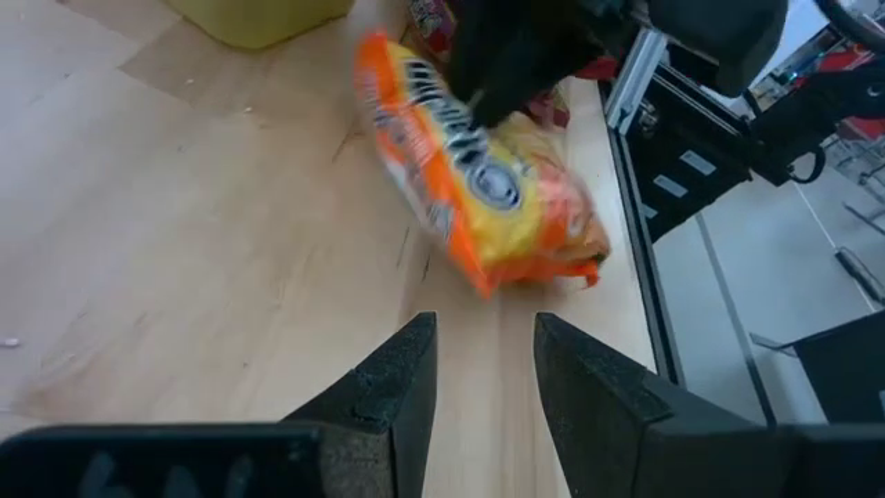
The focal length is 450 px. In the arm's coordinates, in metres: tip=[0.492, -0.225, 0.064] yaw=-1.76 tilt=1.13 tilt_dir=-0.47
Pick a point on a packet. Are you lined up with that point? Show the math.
Packet: at (499, 201)
Where the gripper would land if lowered vertically: (386, 410)
Error right in the picture ~ 0.015 m
Error up in the picture ~ 0.061 m
Picture right, in the arm's axes = (cos(yaw), sin(yaw)) = (cos(-1.76), sin(-1.76)) = (-0.188, -0.982)
Picture up, in the arm's axes = (-sin(yaw), cos(yaw)) = (0.982, -0.188)
Move = error right * picture right + error up * picture up = 0.015 * (-0.188, -0.982) + 0.061 * (0.982, -0.188) = (0.057, -0.026) m
Goal = tip + move = (0.492, -0.225) + (0.057, -0.026) = (0.549, -0.251) m
Distance to move = sqrt(0.057**2 + (-0.026)**2) = 0.063 m
Lined up (within 0.02 m)? 0.063 >= 0.02, so no
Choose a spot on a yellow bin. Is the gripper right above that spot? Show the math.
Yellow bin: at (250, 22)
Where the gripper would land if lowered vertically: (386, 410)
Error right in the picture ~ -0.092 m
Error up in the picture ~ 0.161 m
Picture right, in the arm's axes = (cos(yaw), sin(yaw)) = (cos(-1.76), sin(-1.76)) = (-0.188, -0.982)
Picture up, in the arm's axes = (-sin(yaw), cos(yaw)) = (0.982, -0.188)
Move = error right * picture right + error up * picture up = -0.092 * (-0.188, -0.982) + 0.161 * (0.982, -0.188) = (0.175, 0.060) m
Goal = tip + move = (0.492, -0.225) + (0.175, 0.060) = (0.667, -0.165) m
Distance to move = sqrt(0.175**2 + 0.060**2) = 0.185 m
Lined up (within 0.02 m)? 0.185 >= 0.02, so no
